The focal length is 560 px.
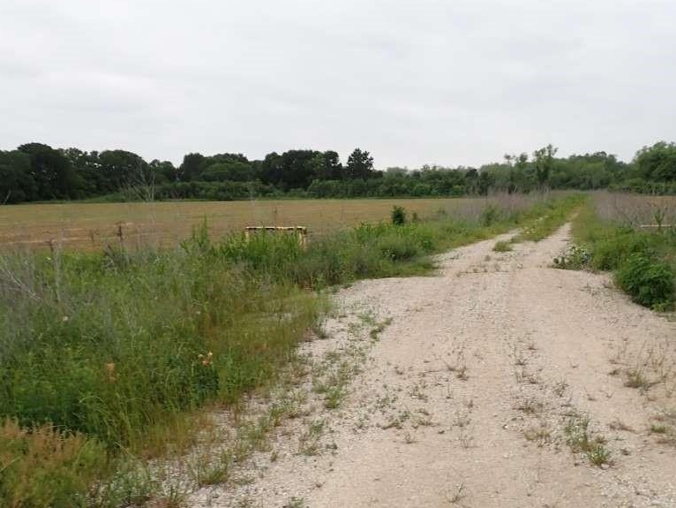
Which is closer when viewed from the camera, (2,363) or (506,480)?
(506,480)

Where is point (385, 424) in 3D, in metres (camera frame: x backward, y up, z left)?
(-4.22, -1.32, -0.37)

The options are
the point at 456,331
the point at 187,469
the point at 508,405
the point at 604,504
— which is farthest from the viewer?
the point at 456,331

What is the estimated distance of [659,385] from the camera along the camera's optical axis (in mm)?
4564

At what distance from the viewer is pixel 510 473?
3354mm

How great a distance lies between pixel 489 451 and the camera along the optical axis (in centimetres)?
368

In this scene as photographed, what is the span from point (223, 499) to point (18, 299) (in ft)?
11.5

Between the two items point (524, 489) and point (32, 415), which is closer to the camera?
point (524, 489)

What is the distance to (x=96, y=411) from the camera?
406 centimetres

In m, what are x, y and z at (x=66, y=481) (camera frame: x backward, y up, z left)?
(-3.07, -1.23, 1.46)

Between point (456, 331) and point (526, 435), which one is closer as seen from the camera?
point (526, 435)

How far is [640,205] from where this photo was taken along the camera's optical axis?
625 inches

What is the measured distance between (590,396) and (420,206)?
122 feet

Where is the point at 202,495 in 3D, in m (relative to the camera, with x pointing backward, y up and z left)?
(-3.28, -1.42, 0.79)

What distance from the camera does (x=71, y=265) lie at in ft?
27.2

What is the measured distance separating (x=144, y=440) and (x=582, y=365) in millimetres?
3966

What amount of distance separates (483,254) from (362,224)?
3.36 metres

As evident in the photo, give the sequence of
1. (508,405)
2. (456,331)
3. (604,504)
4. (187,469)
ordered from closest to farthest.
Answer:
(604,504) → (187,469) → (508,405) → (456,331)

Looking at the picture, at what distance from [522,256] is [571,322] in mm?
6869

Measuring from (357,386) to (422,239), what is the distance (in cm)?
1070

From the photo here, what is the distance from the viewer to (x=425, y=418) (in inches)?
169

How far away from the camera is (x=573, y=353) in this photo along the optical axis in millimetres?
5597

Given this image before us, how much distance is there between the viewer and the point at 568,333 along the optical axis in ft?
20.8
